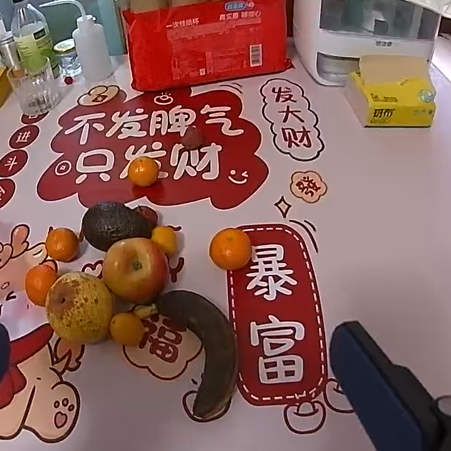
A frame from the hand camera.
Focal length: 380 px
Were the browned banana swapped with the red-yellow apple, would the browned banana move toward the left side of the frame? Yes
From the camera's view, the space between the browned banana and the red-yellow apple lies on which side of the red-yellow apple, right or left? Right
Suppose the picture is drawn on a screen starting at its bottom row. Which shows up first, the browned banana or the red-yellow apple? The browned banana
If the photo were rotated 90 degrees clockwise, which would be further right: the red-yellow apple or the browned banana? The red-yellow apple
